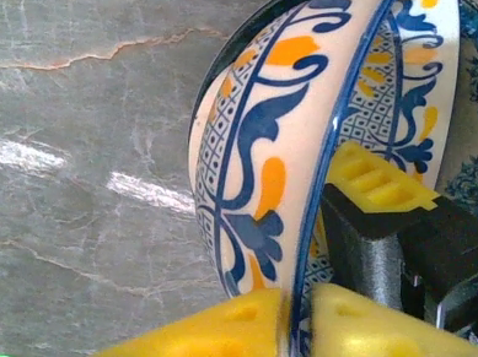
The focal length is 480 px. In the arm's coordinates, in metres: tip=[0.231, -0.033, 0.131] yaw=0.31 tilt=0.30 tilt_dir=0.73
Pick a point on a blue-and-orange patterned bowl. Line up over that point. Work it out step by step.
Blue-and-orange patterned bowl: pixel (263, 145)
Where the gripper would land: (299, 311)
Offset right in the picture ≈ -0.002 m
Offset up in the picture ≈ 0.029 m
Picture right, in the arm's axes = (cos(yaw), sin(yaw)) = (cos(0.31), sin(0.31)) = (0.952, 0.305)
Picture up, in the arm's axes = (-sin(yaw), cos(yaw)) = (-0.305, 0.952)
Move = offset right × picture right + offset up × picture up = -0.002 × (0.952, 0.305) + 0.029 × (-0.305, 0.952) = (-0.011, 0.027) m
New position = tip + move = (0.231, -0.033) + (-0.011, 0.027) = (0.220, -0.006) m
Length of the move = √((-0.011)² + 0.027²) = 0.029 m
Already lined up (within 0.02 m)? 0.029 ≥ 0.02, so no
